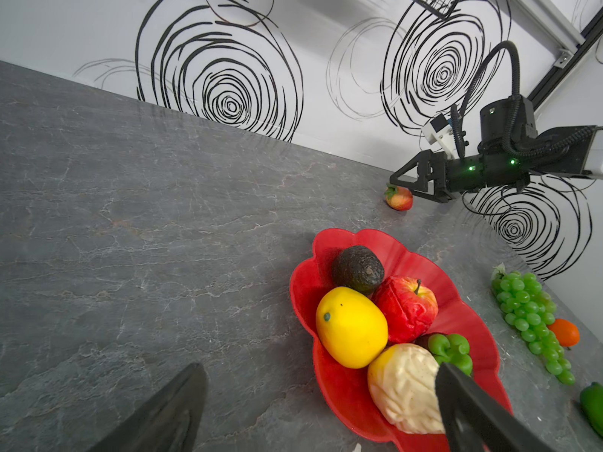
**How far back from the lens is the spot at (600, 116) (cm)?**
Relative to the camera, the spot at (600, 116) sits at a depth of 55.0 cm.

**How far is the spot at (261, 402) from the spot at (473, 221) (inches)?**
Measured point to point, the spot at (261, 402) and the spot at (473, 221) are 27.6 in apart.

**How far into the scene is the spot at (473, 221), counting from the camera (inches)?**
The depth of the spot at (473, 221) is 26.2 in.

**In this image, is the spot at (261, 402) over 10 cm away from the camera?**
yes

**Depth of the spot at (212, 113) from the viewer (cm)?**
In this image, the depth of the spot at (212, 113) is roughly 55.8 cm.

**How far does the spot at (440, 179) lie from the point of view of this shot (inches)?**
The camera is separated from the spot at (440, 179) by 16.8 in.

